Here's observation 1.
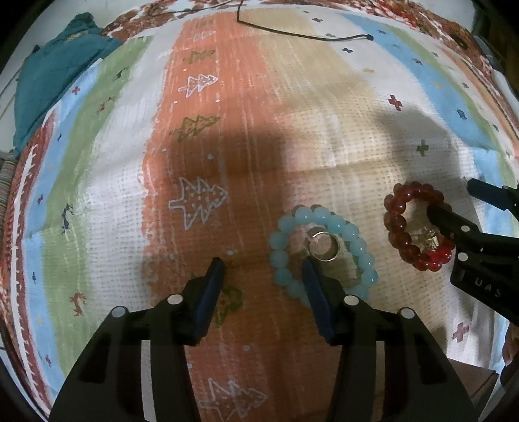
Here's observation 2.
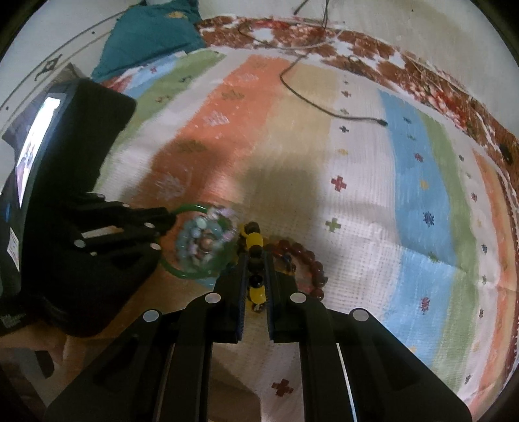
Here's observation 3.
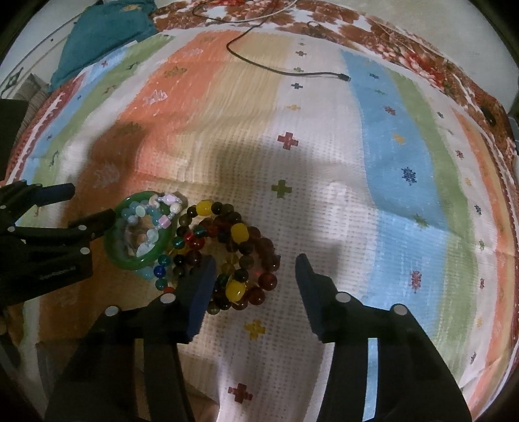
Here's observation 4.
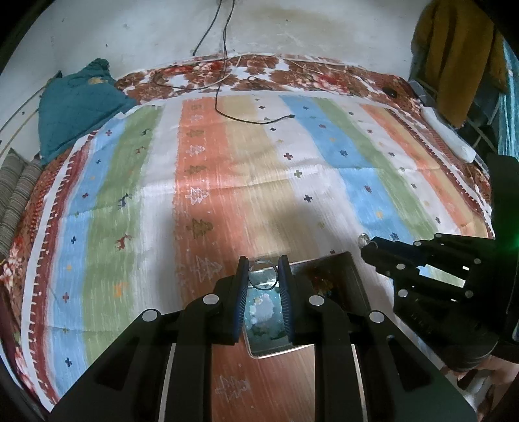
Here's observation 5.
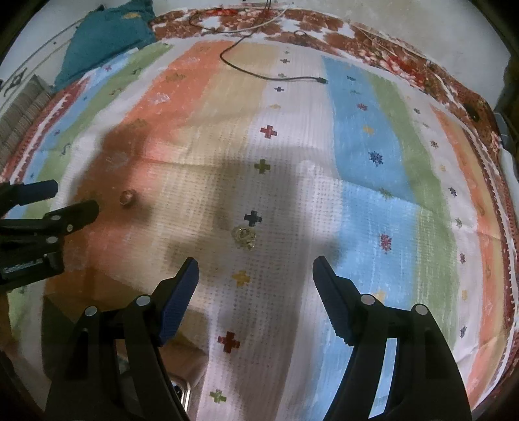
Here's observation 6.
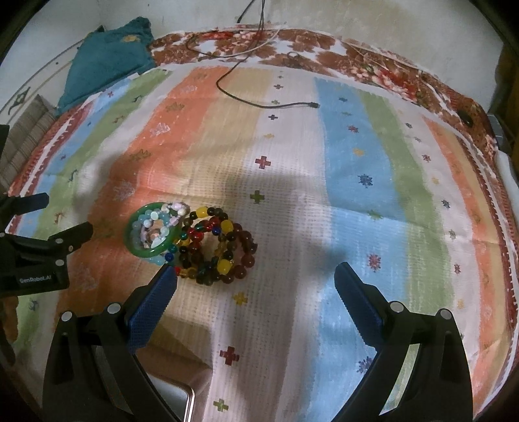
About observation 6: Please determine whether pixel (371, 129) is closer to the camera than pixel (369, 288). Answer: no
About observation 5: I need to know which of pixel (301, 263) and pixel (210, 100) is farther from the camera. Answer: pixel (210, 100)
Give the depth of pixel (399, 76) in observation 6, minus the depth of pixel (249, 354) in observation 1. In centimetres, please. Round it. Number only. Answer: 35
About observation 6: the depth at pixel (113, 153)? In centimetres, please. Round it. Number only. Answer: 26
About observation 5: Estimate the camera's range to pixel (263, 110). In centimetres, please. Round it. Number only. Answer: 24
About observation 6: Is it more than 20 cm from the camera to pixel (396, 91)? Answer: yes
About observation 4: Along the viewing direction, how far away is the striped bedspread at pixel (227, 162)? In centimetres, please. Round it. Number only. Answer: 38
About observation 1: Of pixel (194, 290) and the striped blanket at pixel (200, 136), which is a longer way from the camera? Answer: striped blanket at pixel (200, 136)
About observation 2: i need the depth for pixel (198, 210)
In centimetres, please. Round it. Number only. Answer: 21
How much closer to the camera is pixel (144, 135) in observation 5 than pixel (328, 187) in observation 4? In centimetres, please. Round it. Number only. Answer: 14
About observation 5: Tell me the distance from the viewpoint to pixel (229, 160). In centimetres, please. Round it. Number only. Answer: 20
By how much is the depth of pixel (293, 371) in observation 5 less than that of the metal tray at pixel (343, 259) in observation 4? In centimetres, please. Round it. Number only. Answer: 10
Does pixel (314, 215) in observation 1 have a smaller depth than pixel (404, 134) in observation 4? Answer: yes
